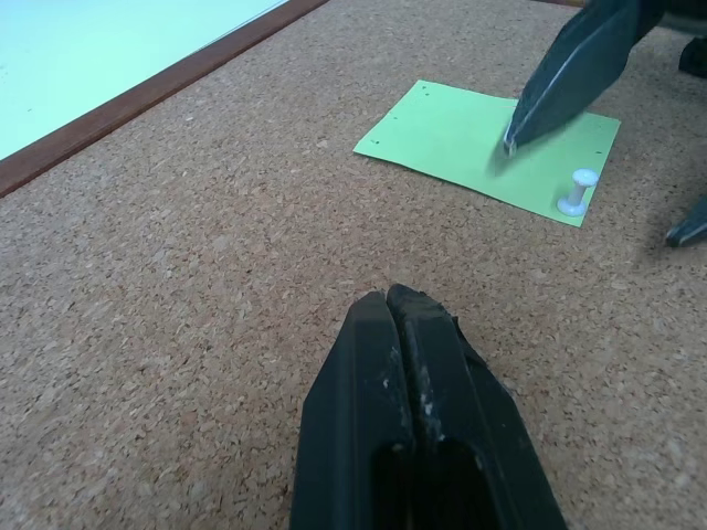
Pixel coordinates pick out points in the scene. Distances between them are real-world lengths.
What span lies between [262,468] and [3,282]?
0.095 meters

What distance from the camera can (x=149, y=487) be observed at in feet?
0.276

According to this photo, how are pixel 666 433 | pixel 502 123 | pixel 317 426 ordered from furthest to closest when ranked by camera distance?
pixel 502 123 > pixel 666 433 > pixel 317 426

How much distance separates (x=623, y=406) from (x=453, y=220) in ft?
0.205

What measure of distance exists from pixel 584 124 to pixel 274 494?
0.151 metres

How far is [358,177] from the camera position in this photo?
14.0 cm

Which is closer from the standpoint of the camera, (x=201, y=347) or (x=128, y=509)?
(x=128, y=509)

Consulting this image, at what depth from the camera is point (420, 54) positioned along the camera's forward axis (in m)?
0.193

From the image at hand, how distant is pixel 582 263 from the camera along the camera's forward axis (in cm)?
11.3

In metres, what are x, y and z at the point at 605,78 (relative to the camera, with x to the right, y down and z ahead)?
(0.075, -0.057, 0.128)

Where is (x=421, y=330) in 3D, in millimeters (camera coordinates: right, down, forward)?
(12, 11, 75)

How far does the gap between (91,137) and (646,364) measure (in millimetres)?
192

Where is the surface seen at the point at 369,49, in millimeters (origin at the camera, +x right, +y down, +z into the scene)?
(7, -102, 200)

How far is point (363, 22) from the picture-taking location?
0.220 meters

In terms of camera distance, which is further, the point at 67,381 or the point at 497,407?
the point at 67,381

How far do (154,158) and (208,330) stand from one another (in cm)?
8.1

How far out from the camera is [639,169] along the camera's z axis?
135mm

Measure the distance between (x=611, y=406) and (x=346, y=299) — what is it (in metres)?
0.062

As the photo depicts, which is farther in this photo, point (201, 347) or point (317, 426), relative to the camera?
point (201, 347)

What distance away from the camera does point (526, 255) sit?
11.6 cm

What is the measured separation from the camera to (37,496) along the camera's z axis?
0.084 metres

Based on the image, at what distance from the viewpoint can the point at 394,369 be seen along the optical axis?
0.219 ft

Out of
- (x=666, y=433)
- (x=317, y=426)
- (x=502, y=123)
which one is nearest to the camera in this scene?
(x=317, y=426)
